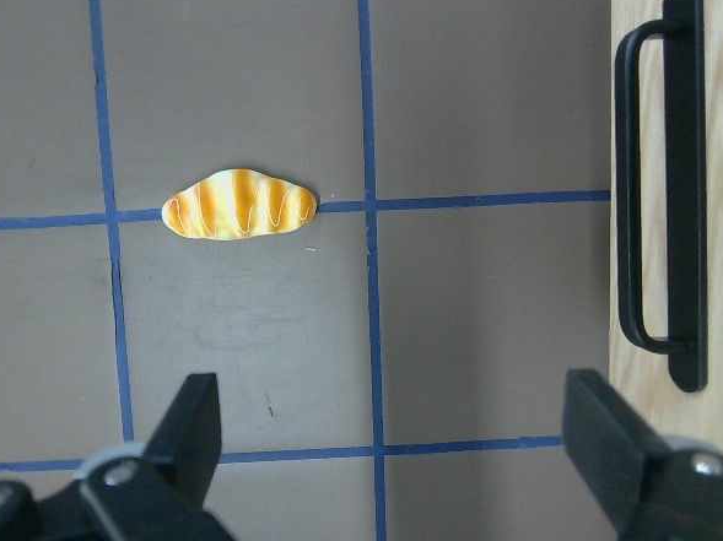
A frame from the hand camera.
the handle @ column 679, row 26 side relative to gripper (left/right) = Right.
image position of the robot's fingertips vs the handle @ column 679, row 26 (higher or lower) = Lower.
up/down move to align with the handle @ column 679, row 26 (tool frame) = Up: 12.2 centimeters.
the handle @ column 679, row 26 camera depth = 30.7 centimeters.
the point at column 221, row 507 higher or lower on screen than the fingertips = Lower.
